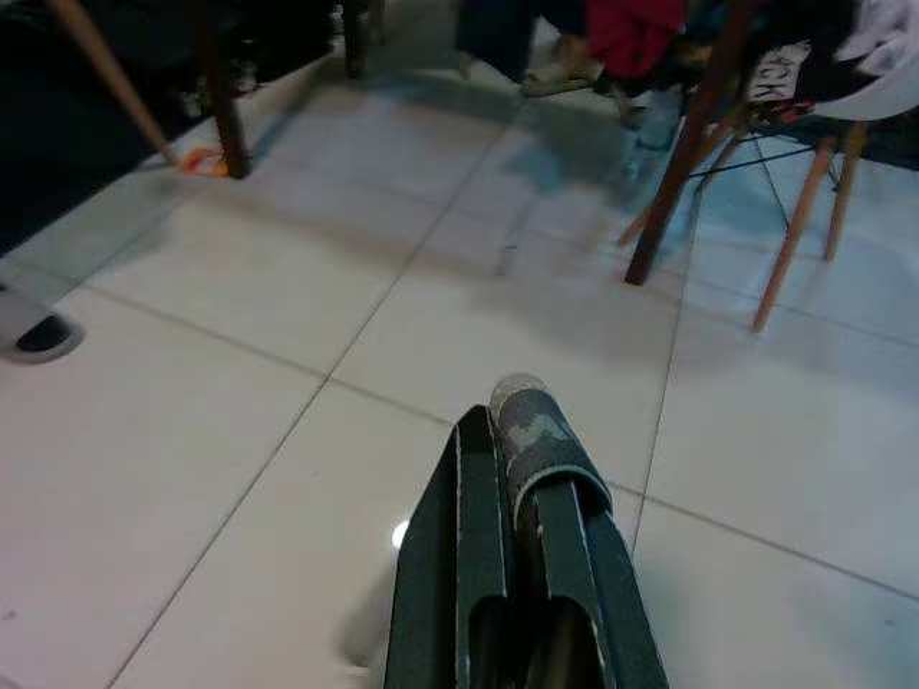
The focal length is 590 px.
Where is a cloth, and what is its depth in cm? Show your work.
Pixel: (629, 32)
Edge pixels: (589, 38), (672, 38)
Apparent span = 672 - 589 = 83 px
Real span ~ 11.6 cm
Distance = focal length * real span / apparent span = 590 * 11.6 / 83 = 82.5 cm
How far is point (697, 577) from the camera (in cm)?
85.1
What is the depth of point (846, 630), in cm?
82.3
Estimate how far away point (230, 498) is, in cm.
87.9
